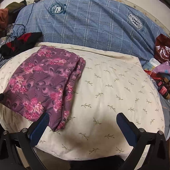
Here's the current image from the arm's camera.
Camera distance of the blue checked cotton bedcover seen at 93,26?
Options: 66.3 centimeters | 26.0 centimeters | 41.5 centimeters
41.5 centimeters
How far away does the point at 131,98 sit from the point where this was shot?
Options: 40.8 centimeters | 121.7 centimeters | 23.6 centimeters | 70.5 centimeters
23.6 centimeters
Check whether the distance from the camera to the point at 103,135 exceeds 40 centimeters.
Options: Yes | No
No
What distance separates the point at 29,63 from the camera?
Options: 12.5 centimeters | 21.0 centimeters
21.0 centimeters
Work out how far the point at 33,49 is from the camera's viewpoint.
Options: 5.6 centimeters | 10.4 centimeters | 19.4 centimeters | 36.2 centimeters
36.2 centimeters
